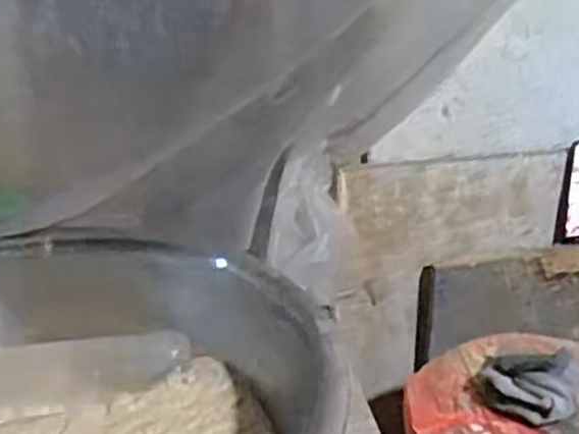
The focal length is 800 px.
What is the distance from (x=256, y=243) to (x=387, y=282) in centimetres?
22.1

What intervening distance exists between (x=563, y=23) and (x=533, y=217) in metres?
0.288

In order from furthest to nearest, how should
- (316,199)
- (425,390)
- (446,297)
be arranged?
(446,297), (316,199), (425,390)

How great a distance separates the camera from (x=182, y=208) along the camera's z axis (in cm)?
106.3

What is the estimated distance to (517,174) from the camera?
3.740ft

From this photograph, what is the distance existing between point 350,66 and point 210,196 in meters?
0.252

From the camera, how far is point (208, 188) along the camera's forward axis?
106.2 centimetres

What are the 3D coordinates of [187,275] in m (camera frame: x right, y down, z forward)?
(-0.135, 0.077, 1.058)

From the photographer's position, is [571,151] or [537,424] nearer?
[537,424]

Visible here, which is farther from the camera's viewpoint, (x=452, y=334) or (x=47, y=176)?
(x=452, y=334)

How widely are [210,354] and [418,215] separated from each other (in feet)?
1.171

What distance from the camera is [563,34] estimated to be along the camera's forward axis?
1046mm

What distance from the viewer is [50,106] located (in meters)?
0.991

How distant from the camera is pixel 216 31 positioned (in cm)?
95.9

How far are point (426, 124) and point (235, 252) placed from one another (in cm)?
31.4

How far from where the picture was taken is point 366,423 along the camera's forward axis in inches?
38.93

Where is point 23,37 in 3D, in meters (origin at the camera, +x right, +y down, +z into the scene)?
(-0.304, -0.206, 0.926)

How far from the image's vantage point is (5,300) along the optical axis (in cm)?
105.5

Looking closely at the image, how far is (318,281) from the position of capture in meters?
1.105

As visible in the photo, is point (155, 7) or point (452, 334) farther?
point (452, 334)

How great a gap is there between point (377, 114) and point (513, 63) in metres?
0.197

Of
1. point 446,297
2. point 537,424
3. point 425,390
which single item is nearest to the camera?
point 537,424

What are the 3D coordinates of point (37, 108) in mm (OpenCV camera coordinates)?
(-309, -133, 990)
